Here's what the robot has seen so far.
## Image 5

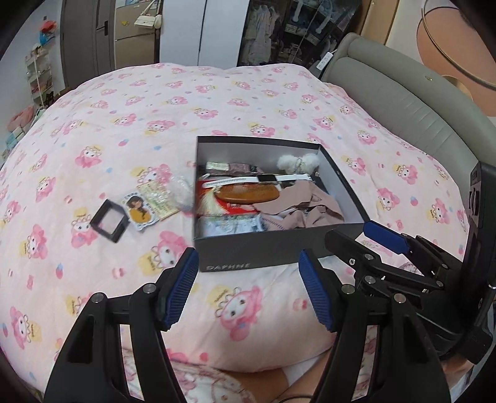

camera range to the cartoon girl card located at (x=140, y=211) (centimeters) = 33.0
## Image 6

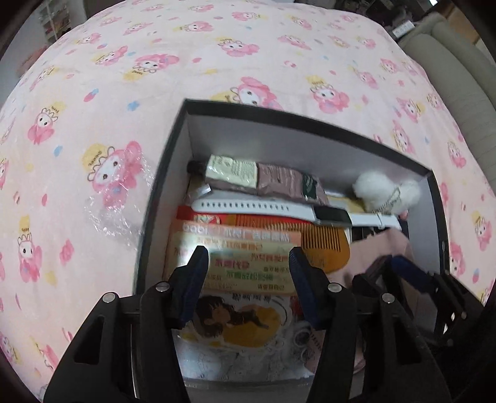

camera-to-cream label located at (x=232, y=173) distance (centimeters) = 18.8
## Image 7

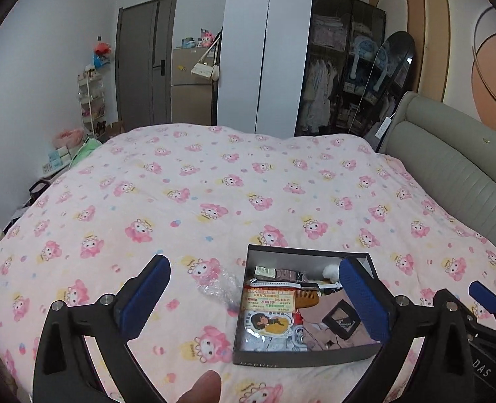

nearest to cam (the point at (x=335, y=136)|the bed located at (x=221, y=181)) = bed located at (x=221, y=181)
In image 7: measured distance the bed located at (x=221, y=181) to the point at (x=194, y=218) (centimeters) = 22.3
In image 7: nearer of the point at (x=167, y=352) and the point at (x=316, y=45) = point at (x=167, y=352)
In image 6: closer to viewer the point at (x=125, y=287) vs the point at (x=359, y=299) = point at (x=359, y=299)
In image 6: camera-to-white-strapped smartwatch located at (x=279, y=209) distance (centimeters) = 17.9
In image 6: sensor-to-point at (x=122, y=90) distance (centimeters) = 22.6
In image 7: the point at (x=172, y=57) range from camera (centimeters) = 157.2
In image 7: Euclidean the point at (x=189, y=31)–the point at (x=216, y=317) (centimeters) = 242.5
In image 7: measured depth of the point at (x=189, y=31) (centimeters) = 154.5
